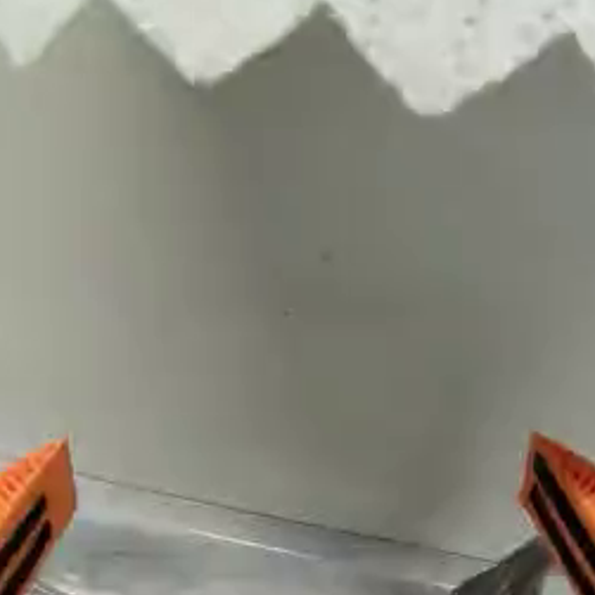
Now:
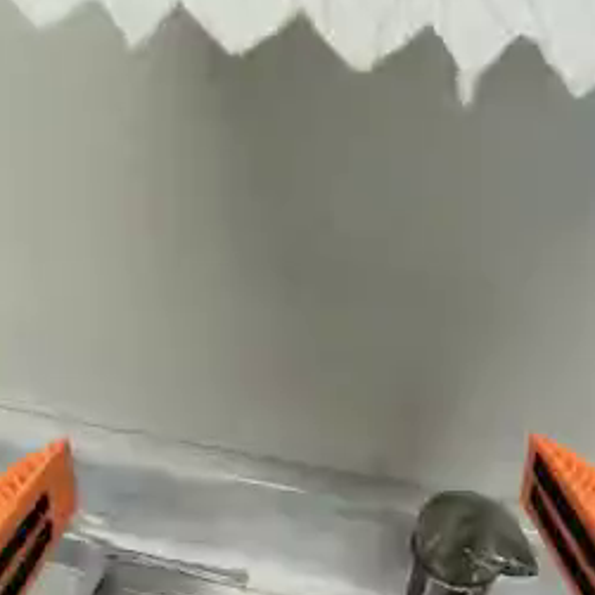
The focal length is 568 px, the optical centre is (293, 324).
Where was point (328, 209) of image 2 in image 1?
[334, 241]
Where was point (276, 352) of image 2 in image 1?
[272, 400]
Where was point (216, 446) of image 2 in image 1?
[205, 500]
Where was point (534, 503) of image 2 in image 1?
on the gripper
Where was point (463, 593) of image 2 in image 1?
out of view
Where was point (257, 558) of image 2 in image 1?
out of view
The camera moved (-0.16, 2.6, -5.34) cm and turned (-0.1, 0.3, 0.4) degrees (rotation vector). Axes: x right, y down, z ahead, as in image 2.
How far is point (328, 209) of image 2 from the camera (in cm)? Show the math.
In image 1: (334, 241)
Lens distortion: small
With the camera's turn undone = (334, 241) rotated by (0.1, -0.3, -0.4) degrees = (330, 240)
Shift in y = 240 − 209 = 31 px
Pixels from centre = 240 − 324 = -84 px
Depth = (focal length × move down − pixels from centre × move ahead) ÷ shift = (568 × 2.6 − (-84) × (-5.34)) ÷ 31 = (1476.8 − 448.56) ÷ 31 = 1028.24 ÷ 31 = 33.2 cm
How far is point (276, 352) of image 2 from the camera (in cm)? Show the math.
In image 1: (272, 400)
Lens distortion: small
With the camera's turn undone = (272, 400) rotated by (0.1, -0.3, -0.4) degrees = (270, 399)
Shift in y = 399 − 352 = 47 px
Pixels from centre = 399 − 324 = 75 px
Depth = (focal length × move down − pixels from centre × move ahead) ÷ shift = (568 × 2.6 − 75 × (-5.34)) ÷ 47 = (1476.8 − (-400.5)) ÷ 47 = 1877.3 ÷ 47 = 39.9 cm
